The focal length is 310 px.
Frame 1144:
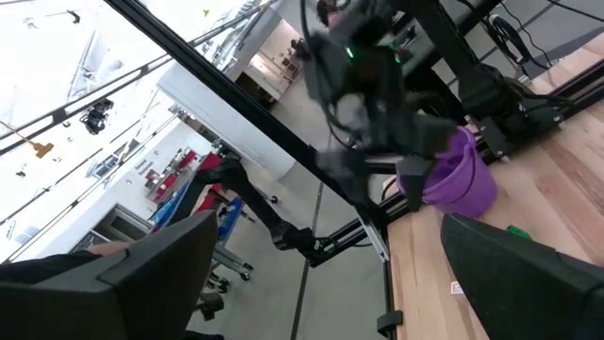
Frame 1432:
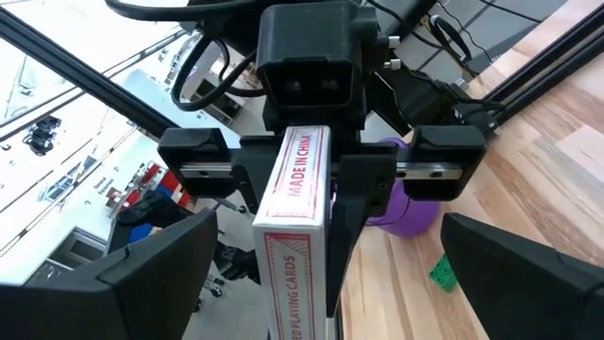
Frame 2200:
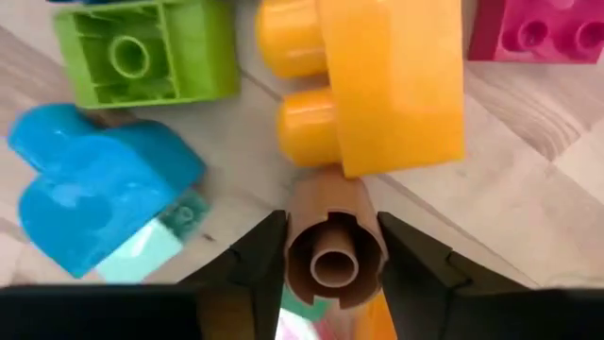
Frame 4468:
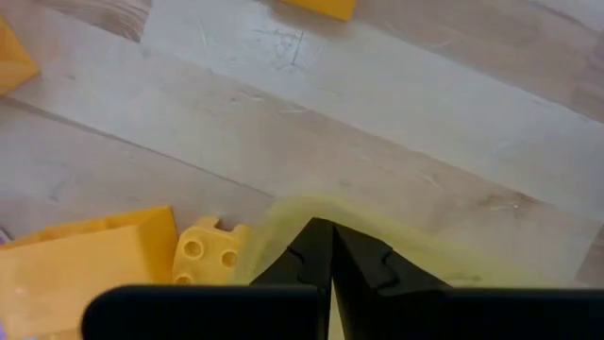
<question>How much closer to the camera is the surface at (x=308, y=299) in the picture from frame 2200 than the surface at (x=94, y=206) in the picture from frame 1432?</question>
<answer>4.42 m.</answer>
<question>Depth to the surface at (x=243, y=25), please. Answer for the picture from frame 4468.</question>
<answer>Approximately 0.14 m.</answer>
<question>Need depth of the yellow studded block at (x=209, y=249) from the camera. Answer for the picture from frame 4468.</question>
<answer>Approximately 0.13 m.</answer>
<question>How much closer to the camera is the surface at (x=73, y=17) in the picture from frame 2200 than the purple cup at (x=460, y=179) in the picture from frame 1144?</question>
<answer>0.42 m.</answer>
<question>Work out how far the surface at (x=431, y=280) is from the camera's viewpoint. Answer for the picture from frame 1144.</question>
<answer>Approximately 0.58 m.</answer>
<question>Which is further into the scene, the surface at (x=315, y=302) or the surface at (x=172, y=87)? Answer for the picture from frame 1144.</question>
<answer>The surface at (x=172, y=87).</answer>
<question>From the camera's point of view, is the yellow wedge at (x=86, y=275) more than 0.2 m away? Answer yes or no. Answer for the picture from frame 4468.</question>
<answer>No.</answer>
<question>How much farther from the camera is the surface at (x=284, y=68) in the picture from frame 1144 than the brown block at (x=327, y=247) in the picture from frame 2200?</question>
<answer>5.29 m.</answer>
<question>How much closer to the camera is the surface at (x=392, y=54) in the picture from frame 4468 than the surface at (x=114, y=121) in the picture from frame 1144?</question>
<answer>4.51 m.</answer>
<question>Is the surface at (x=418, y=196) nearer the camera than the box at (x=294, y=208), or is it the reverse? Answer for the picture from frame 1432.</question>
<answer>The box at (x=294, y=208).</answer>
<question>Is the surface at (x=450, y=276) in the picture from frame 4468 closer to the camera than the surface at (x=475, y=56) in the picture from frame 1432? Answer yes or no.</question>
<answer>Yes.</answer>
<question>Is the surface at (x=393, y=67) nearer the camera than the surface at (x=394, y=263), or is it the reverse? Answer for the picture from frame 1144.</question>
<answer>The surface at (x=393, y=67).</answer>
